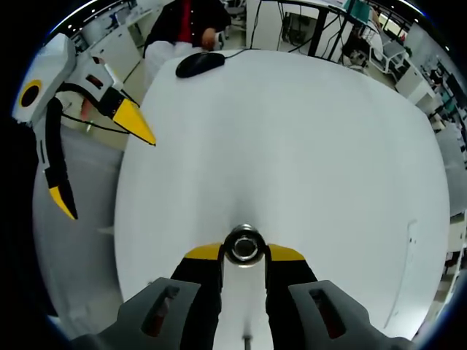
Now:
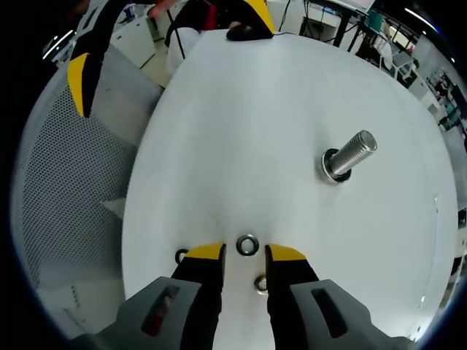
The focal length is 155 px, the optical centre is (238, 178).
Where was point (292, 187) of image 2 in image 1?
hidden
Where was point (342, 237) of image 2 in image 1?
[254, 286]
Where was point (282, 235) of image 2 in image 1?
hidden
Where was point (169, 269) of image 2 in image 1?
hidden
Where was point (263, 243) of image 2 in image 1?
hidden
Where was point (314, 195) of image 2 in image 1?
hidden
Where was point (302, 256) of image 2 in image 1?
on the gripper
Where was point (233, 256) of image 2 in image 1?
hidden
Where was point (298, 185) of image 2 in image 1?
hidden
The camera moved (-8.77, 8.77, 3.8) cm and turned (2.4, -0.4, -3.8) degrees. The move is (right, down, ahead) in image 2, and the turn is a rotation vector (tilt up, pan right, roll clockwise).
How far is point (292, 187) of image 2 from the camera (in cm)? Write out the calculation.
Same point in image 1: hidden, so can't triangulate
Depth by eye ~ 13.4 cm
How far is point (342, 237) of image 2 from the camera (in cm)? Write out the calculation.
Same point in image 1: (254, 286)
Lens distortion: too large to triangulate
Depth by eye ~ 11.7 cm
